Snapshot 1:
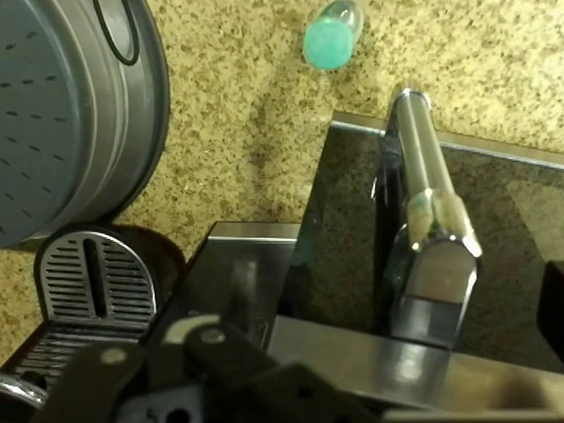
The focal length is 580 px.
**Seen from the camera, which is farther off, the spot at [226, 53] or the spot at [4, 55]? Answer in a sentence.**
Depth comparison of the spot at [226, 53] and the spot at [4, 55]: the farther is the spot at [226, 53].

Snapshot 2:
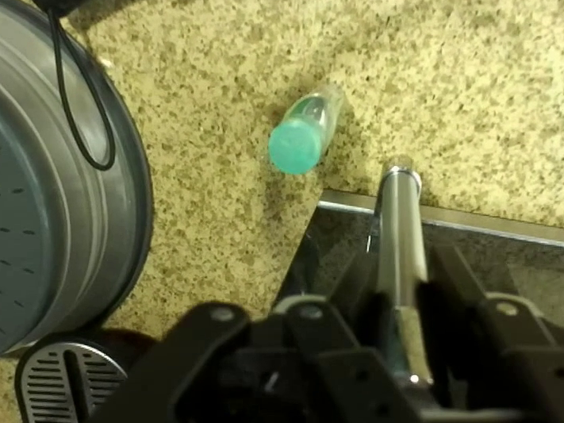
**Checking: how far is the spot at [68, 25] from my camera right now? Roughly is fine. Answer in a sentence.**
As far as I can tell, the spot at [68, 25] is 377 mm from the camera.

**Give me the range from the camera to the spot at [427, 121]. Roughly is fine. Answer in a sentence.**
The spot at [427, 121] sits 353 mm from the camera.

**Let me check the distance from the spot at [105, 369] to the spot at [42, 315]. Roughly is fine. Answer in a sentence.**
The spot at [105, 369] and the spot at [42, 315] are 57 mm apart.

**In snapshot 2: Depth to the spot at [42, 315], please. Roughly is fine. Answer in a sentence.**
The camera depth at the spot at [42, 315] is 359 mm.

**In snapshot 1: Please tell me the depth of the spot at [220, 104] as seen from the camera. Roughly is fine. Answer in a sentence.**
The depth of the spot at [220, 104] is 418 mm.

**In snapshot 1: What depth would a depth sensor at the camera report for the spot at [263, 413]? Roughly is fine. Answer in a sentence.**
The spot at [263, 413] sits 89 mm from the camera.

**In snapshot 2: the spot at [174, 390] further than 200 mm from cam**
no

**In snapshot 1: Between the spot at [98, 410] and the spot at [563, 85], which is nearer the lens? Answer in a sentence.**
Of the two, the spot at [563, 85] and the spot at [98, 410], the one nearest the camera is the spot at [98, 410].

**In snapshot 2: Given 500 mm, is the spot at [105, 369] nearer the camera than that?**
yes

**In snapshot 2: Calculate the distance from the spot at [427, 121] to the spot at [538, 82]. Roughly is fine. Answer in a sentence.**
The spot at [427, 121] and the spot at [538, 82] are 65 mm apart.

